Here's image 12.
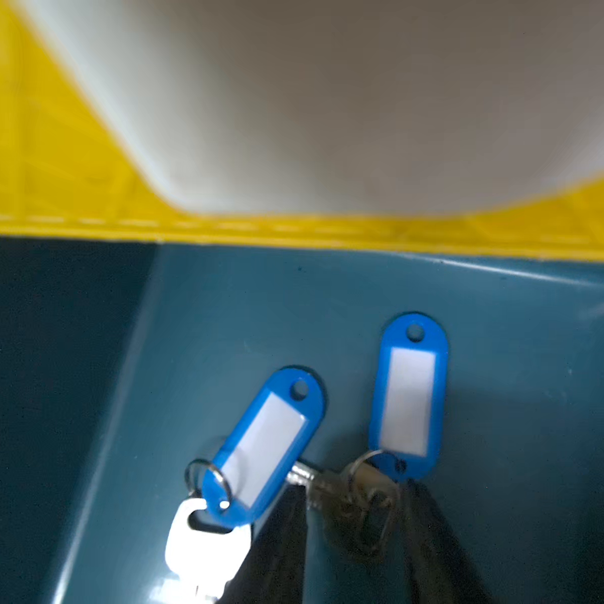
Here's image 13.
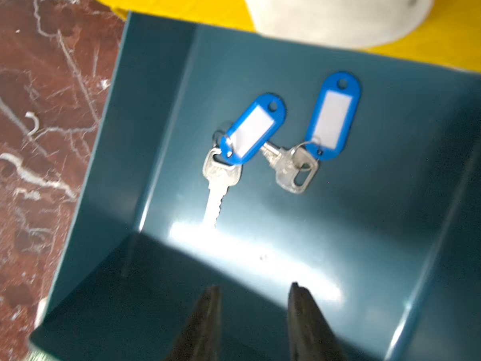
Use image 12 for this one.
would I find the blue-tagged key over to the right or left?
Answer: right
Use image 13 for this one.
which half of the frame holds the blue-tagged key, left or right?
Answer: right
